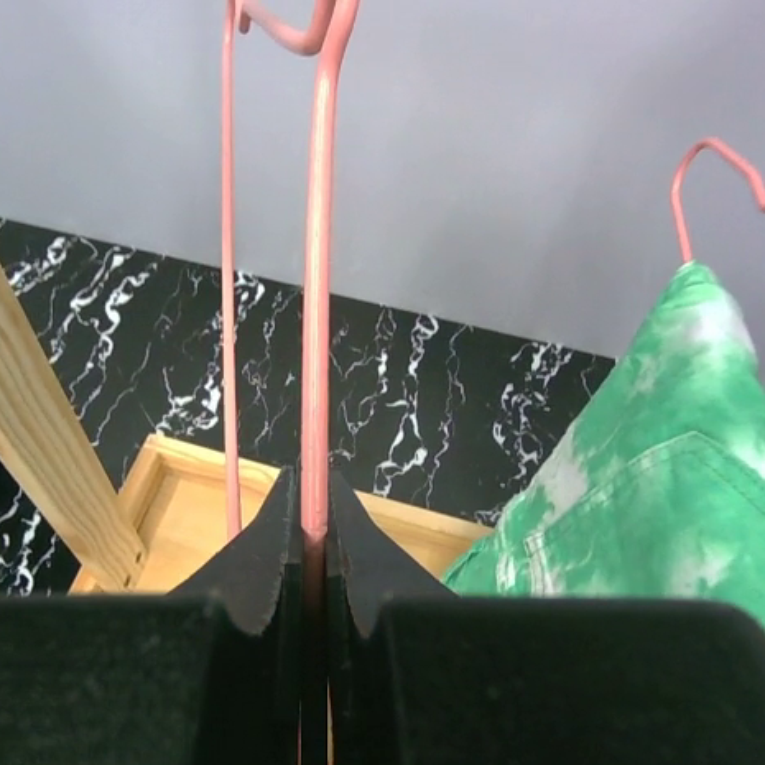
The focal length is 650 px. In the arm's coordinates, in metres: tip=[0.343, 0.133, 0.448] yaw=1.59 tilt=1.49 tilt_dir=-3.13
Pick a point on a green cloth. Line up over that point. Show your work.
Green cloth: pixel (667, 494)
Going straight down, the gripper lands at: (300, 746)
Offset right in the picture ≈ 0.142 m
Offset up in the picture ≈ 0.045 m
Picture right, in the arm's axes = (cos(yaw), sin(yaw)) = (cos(1.59), sin(1.59)) = (-0.019, 1.000)
Picture up, in the arm's axes = (-sin(yaw), cos(yaw)) = (-1.000, -0.019)
Move = offset right × picture right + offset up × picture up = 0.142 × (-0.019, 1.000) + 0.045 × (-1.000, -0.019) = (-0.048, 0.141) m
Goal = tip + move = (0.343, 0.133) + (-0.048, 0.141) = (0.295, 0.274) m
Length of the move = √((-0.048)² + 0.141²) = 0.149 m
Lined up before moving (within 0.02 m)? 0.149 ≥ 0.02, so no
